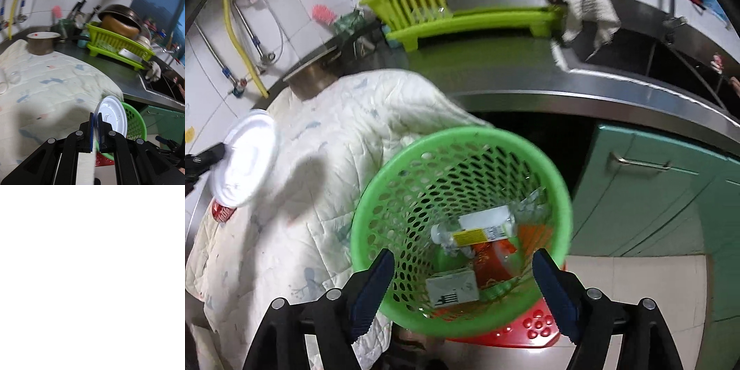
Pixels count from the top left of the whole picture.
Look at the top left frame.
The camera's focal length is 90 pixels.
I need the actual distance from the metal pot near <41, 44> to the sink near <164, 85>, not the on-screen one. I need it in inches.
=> I get 35.6 in.
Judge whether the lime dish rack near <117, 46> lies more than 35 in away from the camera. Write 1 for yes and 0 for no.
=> 0
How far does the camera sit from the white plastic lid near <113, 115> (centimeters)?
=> Close to 16.4 cm.
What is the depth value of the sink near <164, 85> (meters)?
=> Looks like 0.587 m.
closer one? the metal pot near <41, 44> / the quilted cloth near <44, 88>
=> The quilted cloth is the nearer one.
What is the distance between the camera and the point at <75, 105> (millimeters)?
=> 264 mm.
